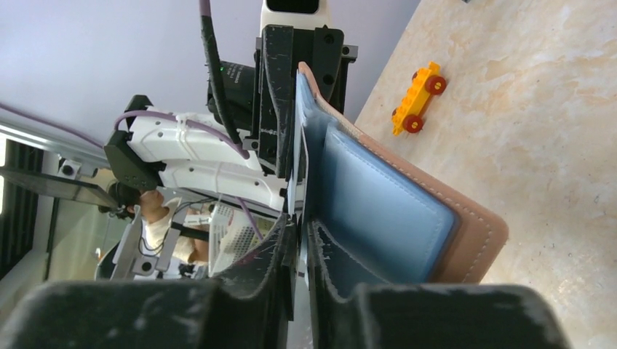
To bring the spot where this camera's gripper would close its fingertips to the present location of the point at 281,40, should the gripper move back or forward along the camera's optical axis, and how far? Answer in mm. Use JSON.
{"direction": "forward", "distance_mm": 75}

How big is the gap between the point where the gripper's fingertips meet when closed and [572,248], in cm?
23.0

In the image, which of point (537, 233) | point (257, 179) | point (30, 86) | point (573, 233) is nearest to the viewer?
point (573, 233)

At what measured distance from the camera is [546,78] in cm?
30.9

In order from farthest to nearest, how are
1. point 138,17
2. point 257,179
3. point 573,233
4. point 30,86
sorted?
point 30,86 > point 138,17 > point 257,179 > point 573,233

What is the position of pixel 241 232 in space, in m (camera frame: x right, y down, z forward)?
(-0.201, 0.167, 0.947)

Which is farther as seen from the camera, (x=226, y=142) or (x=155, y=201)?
(x=155, y=201)

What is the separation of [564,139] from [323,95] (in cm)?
22.3

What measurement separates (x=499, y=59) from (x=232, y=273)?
422mm

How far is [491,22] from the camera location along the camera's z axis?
1.348 feet

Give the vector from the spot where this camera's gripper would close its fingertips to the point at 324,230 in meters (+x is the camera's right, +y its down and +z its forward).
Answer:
(0.010, -0.001, -0.032)

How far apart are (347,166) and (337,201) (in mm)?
18

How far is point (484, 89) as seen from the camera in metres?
0.384

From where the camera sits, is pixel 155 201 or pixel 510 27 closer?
pixel 510 27

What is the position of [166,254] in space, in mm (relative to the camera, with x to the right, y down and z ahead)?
(-368, 203, 813)

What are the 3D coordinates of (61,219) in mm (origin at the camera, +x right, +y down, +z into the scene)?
(-2993, 524, 3762)

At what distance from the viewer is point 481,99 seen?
383mm

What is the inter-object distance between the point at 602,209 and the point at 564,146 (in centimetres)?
6.5

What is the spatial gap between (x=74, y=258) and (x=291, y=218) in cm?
484.6

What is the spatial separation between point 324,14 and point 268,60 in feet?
0.217

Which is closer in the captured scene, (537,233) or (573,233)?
(573,233)

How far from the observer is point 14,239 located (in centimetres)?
333.5

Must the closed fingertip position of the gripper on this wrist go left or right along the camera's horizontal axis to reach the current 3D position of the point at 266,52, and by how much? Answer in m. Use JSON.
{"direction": "left", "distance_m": 0.026}

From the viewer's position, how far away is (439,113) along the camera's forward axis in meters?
0.452

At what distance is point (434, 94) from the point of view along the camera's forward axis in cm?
47.4

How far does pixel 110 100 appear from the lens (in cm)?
71.1

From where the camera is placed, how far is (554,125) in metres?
0.286
